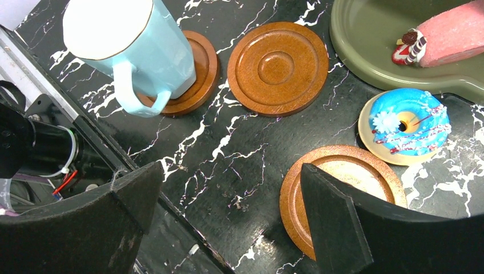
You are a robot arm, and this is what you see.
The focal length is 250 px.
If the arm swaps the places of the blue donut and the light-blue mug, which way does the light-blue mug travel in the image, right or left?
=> right
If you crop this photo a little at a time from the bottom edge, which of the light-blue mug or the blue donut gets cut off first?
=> the blue donut
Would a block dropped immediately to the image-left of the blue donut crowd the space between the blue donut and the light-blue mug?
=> yes
